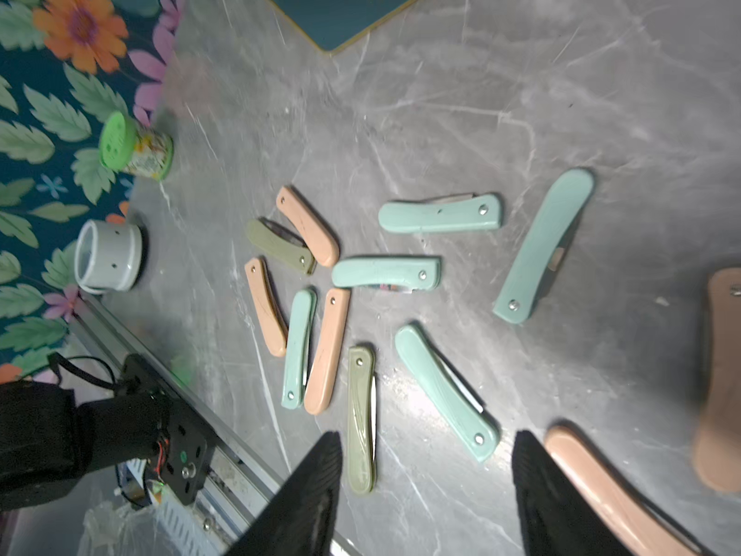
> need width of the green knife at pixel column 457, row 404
24 mm
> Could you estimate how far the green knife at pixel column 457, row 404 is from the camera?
204 mm
